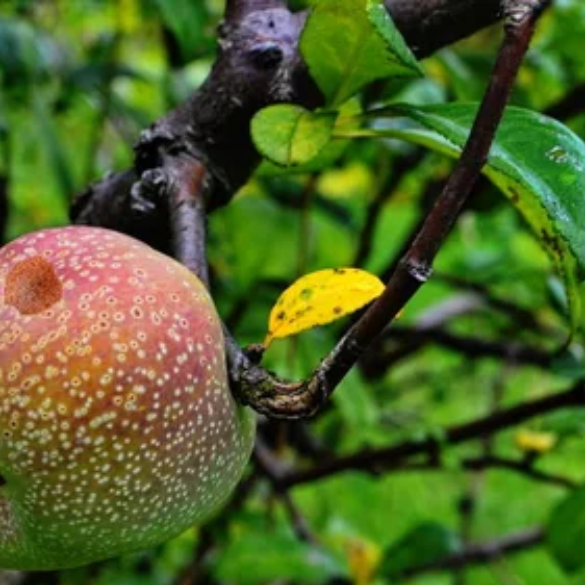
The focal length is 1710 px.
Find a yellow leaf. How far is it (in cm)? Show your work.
Location: (321, 300)
Edge pixels: (269, 323), (375, 275)
Size in the image = √((375 − 269)² + (323 − 275)²) = 116 px
Actual size ≈ 1.8 cm
Distance from the camera = focal length × actual size ÷ size in the image = 1710 × 1.8 ÷ 116 = 26.5 cm
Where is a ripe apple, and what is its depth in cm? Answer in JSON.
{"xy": [71, 402], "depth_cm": 26.9}
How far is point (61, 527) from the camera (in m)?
0.277
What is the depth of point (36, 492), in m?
0.276
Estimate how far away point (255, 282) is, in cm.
47.2
